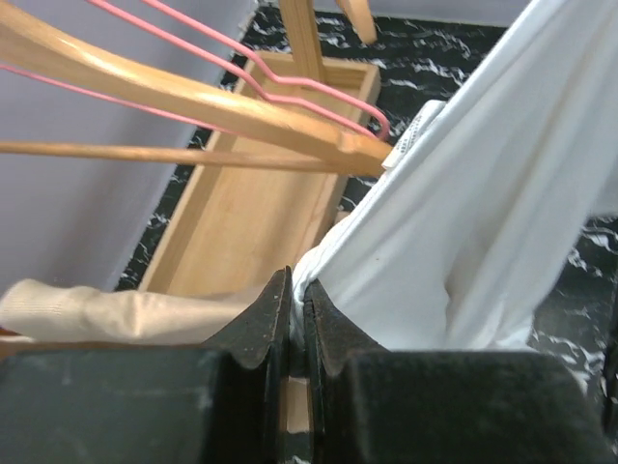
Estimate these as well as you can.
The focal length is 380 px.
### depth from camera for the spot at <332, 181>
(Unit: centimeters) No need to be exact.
56cm

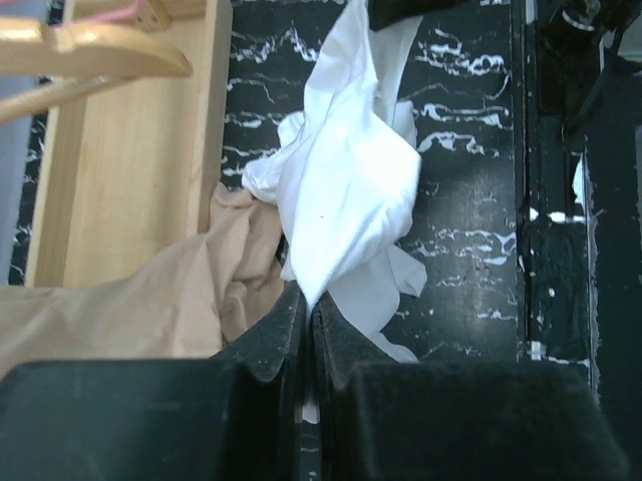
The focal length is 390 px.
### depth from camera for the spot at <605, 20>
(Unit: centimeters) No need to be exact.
40cm

